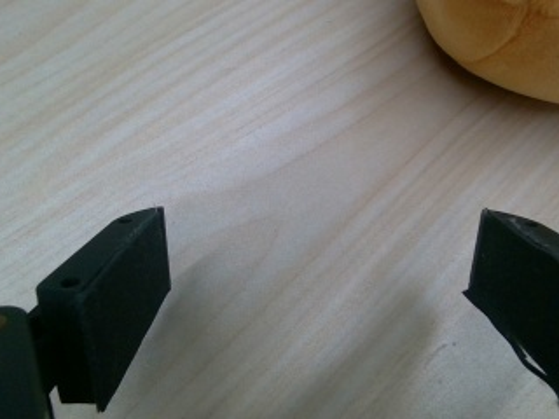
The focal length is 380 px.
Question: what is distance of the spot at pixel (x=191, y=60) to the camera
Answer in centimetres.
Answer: Looks like 14.1 centimetres.

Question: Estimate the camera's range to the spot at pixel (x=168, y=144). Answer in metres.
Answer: Approximately 0.127 metres.

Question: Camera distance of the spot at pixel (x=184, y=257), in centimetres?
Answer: Roughly 11.3 centimetres.

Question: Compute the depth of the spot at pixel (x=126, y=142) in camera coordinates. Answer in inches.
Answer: The depth is 5.0 inches.

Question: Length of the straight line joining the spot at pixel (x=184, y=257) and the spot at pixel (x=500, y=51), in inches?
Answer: Around 4.5 inches.

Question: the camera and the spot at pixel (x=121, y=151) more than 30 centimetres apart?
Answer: no

